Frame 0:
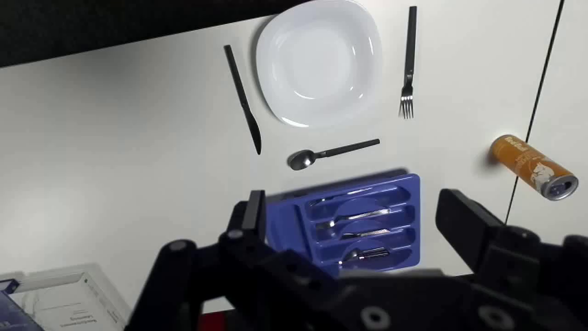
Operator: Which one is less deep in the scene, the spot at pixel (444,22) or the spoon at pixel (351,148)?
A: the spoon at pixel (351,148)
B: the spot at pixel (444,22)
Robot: B
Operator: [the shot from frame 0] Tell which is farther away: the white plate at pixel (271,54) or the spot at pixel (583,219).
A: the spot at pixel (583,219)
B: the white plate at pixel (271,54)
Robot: A
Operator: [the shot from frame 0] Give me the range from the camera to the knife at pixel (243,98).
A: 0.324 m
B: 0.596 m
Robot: B
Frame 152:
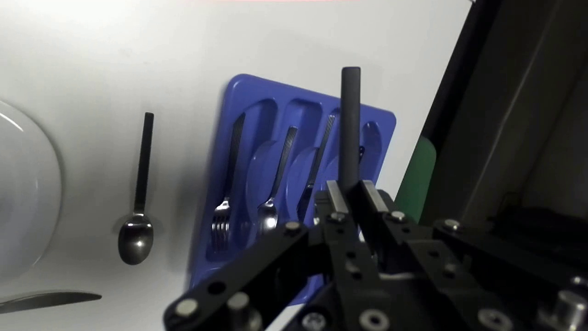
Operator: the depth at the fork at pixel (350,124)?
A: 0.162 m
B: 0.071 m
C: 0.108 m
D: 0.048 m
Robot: A
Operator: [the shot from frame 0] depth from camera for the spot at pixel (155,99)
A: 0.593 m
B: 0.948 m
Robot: A
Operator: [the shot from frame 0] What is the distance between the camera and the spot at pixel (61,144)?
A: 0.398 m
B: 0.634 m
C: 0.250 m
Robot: B
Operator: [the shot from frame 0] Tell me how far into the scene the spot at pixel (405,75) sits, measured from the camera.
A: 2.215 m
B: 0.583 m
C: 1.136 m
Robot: B
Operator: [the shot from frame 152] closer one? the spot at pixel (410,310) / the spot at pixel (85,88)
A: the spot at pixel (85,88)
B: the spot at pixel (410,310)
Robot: B
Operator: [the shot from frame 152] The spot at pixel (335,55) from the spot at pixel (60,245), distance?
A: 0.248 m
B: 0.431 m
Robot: B
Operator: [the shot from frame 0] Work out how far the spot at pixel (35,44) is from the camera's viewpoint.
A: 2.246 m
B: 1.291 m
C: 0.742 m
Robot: B
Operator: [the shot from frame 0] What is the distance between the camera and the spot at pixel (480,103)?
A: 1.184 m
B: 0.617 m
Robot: B
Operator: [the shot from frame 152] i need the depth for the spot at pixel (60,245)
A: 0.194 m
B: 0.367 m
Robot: B
